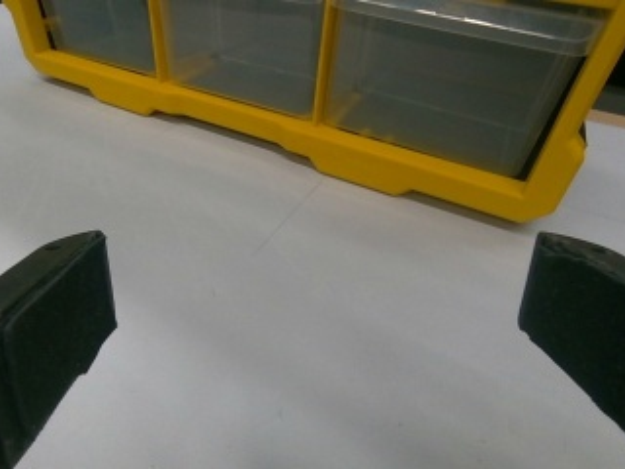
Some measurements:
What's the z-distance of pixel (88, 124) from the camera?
Looks like 29.1 cm.
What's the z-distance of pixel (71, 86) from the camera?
Looks like 33.4 cm.
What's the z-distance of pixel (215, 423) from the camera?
Looks like 14.2 cm.
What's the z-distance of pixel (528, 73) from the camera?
Looks like 20.0 cm.
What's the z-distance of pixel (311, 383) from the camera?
Looks like 15.7 cm.
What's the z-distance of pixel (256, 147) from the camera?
Looks like 28.5 cm.
